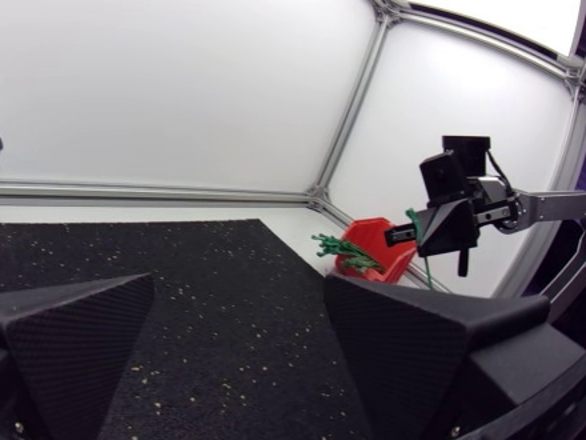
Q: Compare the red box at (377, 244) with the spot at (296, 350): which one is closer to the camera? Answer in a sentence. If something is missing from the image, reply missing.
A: The spot at (296, 350) is in front.
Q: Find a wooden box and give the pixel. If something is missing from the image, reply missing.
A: missing
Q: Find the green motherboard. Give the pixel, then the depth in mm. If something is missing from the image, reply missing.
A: missing
